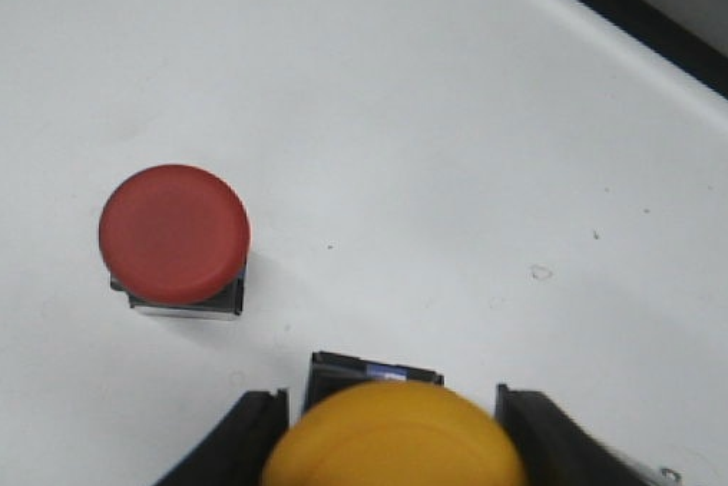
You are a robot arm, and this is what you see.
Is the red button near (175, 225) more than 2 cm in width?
yes
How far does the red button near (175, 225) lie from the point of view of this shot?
Looks like 185 mm.
